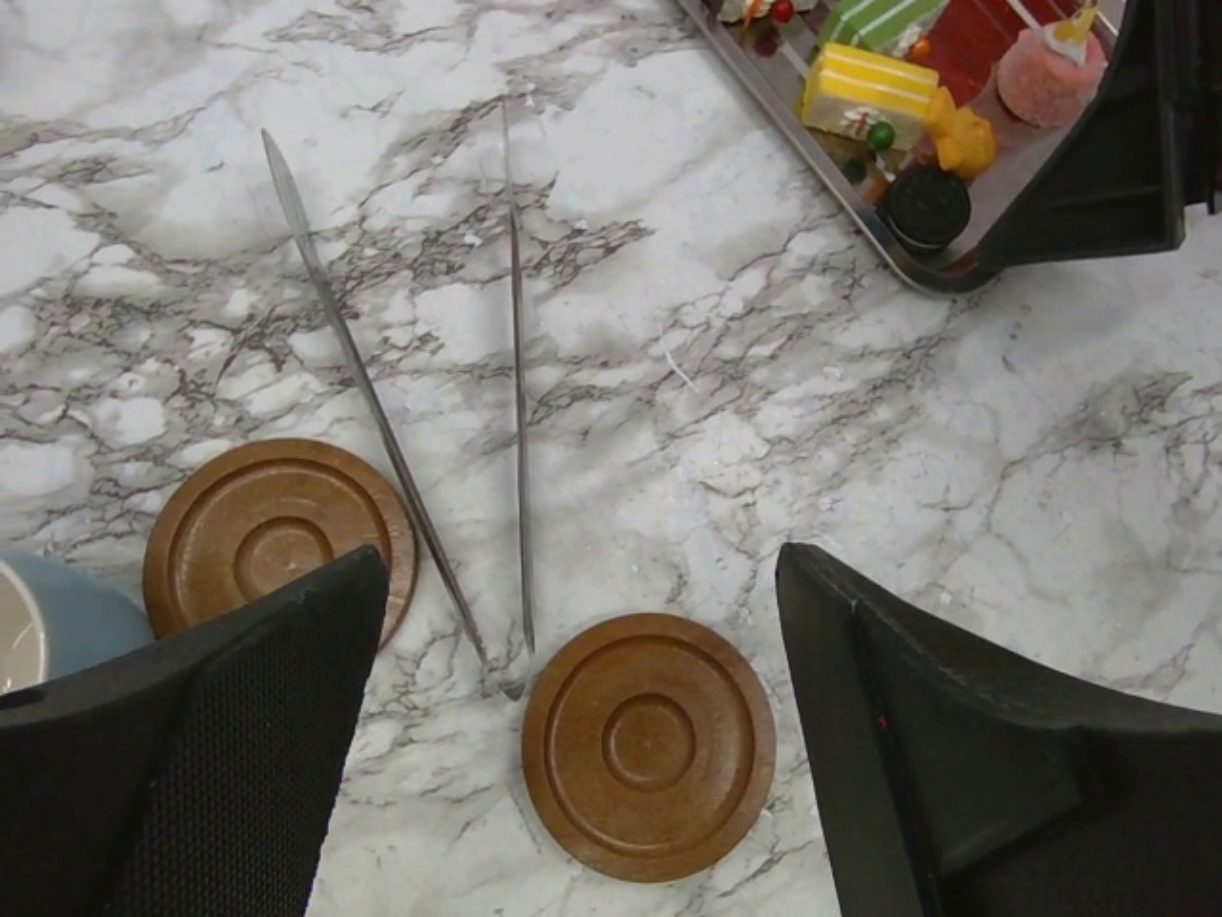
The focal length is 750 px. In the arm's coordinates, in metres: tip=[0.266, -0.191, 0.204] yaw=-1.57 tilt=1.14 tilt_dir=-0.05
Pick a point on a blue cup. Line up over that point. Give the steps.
Blue cup: at (65, 621)
Where the gripper would land: (545, 622)
Offset right in the image ≈ -0.150 m
Offset up in the image ≈ -0.006 m
Image right, in the arm's axes = (cos(yaw), sin(yaw)) = (cos(-1.57), sin(-1.57)) = (0.001, -1.000)
Image up, in the arm's axes = (-sin(yaw), cos(yaw)) = (1.000, 0.001)
Move = offset right × image right + offset up × image up = -0.150 × (0.001, -1.000) + (-0.006) × (1.000, 0.001) = (-0.006, 0.150) m
New position = tip + move = (0.266, -0.191) + (-0.006, 0.150) = (0.260, -0.041) m
Distance to move = √((-0.006)² + 0.150²) = 0.150 m
Lined up already (within 0.02 m)? 0.150 ≥ 0.02, so no
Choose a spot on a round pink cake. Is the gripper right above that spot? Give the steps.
Round pink cake: at (1045, 90)
Where the gripper would land: (545, 622)
Offset right in the image ≈ 0.270 m
Offset up in the image ≈ 0.290 m
Image right, in the arm's axes = (cos(yaw), sin(yaw)) = (cos(-1.57), sin(-1.57)) = (0.001, -1.000)
Image up, in the arm's axes = (-sin(yaw), cos(yaw)) = (1.000, 0.001)
Move = offset right × image right + offset up × image up = 0.270 × (0.001, -1.000) + 0.290 × (1.000, 0.001) = (0.290, -0.270) m
New position = tip + move = (0.266, -0.191) + (0.290, -0.270) = (0.556, -0.461) m
Distance to move = √(0.290² + (-0.270)²) = 0.396 m
Lined up (within 0.02 m)? 0.396 ≥ 0.02, so no
